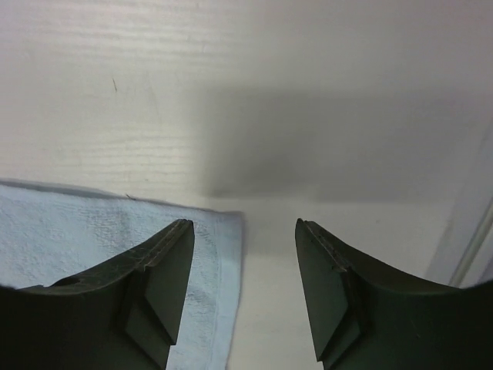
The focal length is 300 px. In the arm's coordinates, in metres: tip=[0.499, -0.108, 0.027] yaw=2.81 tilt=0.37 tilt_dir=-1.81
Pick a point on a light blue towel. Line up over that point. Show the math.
Light blue towel: pixel (55, 234)
Where the gripper would land: (240, 201)
Offset right in the image ≈ -0.114 m
Offset up in the image ≈ -0.028 m
Image right, in the arm's axes = (cos(yaw), sin(yaw)) = (cos(2.81), sin(2.81)) = (-0.946, 0.326)
Image up, in the arm's axes = (-sin(yaw), cos(yaw)) = (-0.326, -0.946)
Move = offset right × image right + offset up × image up = -0.114 × (-0.946, 0.326) + (-0.028) × (-0.326, -0.946) = (0.117, -0.011) m
Goal = tip + move = (0.499, -0.108) + (0.117, -0.011) = (0.616, -0.119) m
Length of the move = √(0.117² + (-0.011)²) = 0.118 m
Lined up to begin with (within 0.02 m)? 0.118 ≥ 0.02, so no
